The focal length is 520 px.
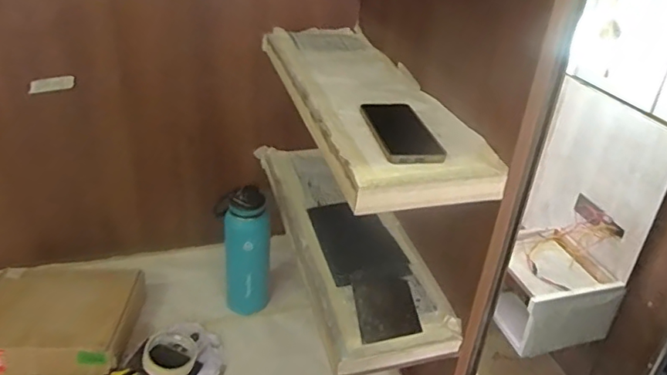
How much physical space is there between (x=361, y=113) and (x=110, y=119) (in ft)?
2.041

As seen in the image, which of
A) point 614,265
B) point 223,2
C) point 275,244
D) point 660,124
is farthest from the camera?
point 614,265

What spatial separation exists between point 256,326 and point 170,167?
413 mm

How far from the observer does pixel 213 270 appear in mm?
1246

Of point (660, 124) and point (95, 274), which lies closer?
point (95, 274)

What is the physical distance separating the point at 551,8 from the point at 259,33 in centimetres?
68.4

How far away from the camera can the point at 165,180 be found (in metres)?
1.229

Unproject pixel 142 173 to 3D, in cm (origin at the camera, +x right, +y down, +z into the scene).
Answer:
(-43.3, -3.4, 120.5)

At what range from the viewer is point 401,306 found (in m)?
0.843

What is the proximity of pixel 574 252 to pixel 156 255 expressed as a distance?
4.585ft

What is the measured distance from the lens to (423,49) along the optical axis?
2.700 ft

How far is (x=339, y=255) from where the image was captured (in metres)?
0.941

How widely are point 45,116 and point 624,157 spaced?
165.0cm

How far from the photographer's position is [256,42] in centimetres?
109.5

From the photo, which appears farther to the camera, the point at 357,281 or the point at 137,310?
the point at 137,310

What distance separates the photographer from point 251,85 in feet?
3.765

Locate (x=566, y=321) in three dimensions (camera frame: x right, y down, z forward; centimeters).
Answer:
(76.8, 44.0, 169.0)

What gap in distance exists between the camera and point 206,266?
49.25 inches

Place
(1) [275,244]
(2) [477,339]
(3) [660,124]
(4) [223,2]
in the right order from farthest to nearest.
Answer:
(3) [660,124]
(1) [275,244]
(4) [223,2]
(2) [477,339]

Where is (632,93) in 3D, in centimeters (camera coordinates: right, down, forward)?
(98.8, -30.9, 164.0)

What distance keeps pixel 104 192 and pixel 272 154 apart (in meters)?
0.388

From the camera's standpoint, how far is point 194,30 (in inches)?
41.02
